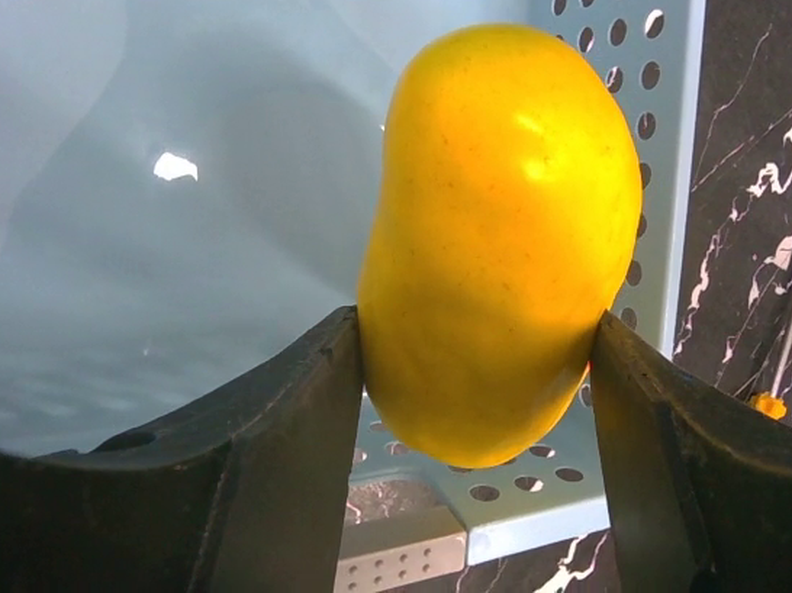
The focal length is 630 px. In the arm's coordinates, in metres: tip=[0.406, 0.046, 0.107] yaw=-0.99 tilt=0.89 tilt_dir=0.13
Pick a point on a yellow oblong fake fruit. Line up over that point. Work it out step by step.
Yellow oblong fake fruit: at (499, 251)
Where the gripper would land: (476, 325)
Offset right in the picture ≈ -0.012 m, ignoring height (the point only appears right of the landing spot because of the viewpoint)
Offset up in the picture ≈ 0.021 m
Picture right, in the arm's axes = (cos(yaw), sin(yaw)) = (cos(-0.99), sin(-0.99)) = (0.549, -0.836)
Picture up, in the arm's axes = (-sin(yaw), cos(yaw)) = (0.836, 0.549)
Move = offset right · picture right + offset up · picture up = -0.012 · (0.549, -0.836) + 0.021 · (0.836, 0.549) = (0.011, 0.022) m
Goal = tip + move = (0.406, 0.046) + (0.011, 0.022) = (0.417, 0.068) m
Length of the move = √(0.011² + 0.022²) = 0.025 m
Lined up already (within 0.02 m)? 0.025 ≥ 0.02, so no
